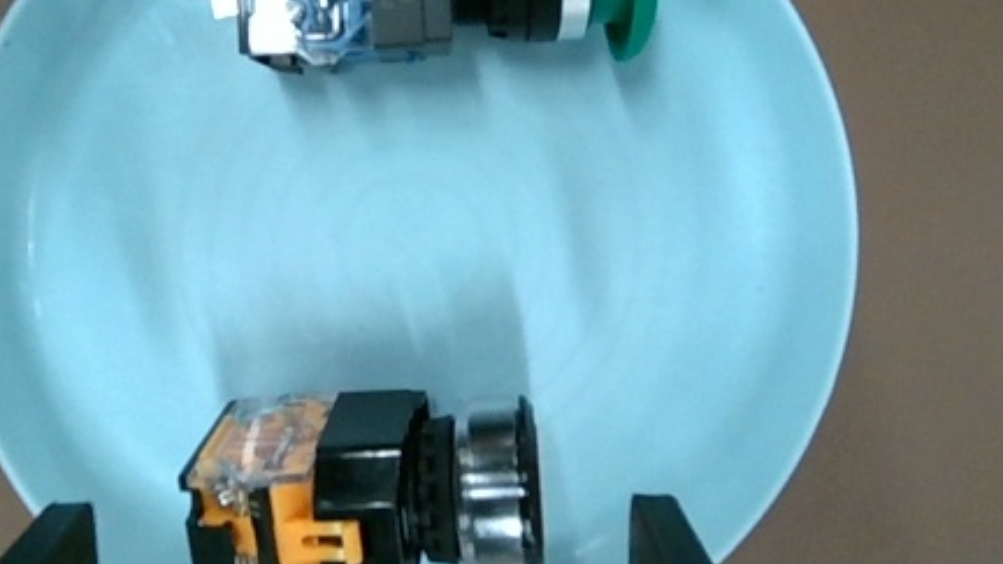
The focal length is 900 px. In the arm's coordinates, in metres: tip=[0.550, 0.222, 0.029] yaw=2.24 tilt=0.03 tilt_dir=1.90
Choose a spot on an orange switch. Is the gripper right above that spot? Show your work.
Orange switch: at (361, 502)
Spot straight below the gripper: (369, 513)
Offset right in the picture ≈ -0.001 m
Offset up in the picture ≈ 0.002 m
Picture right, in the arm's axes = (cos(yaw), sin(yaw)) = (cos(2.24), sin(2.24)) = (-0.620, 0.784)
Picture up, in the arm's axes = (-sin(yaw), cos(yaw)) = (-0.784, -0.620)
Move = offset right × picture right + offset up × picture up = -0.001 × (-0.620, 0.784) + 0.002 × (-0.784, -0.620) = (-0.001, -0.002) m
Target = tip + move = (0.550, 0.222) + (-0.001, -0.002) = (0.549, 0.220) m
Distance to move = √((-0.001)² + (-0.002)²) = 0.002 m
Lined up (within 0.02 m)? 0.002 < 0.02, so yes
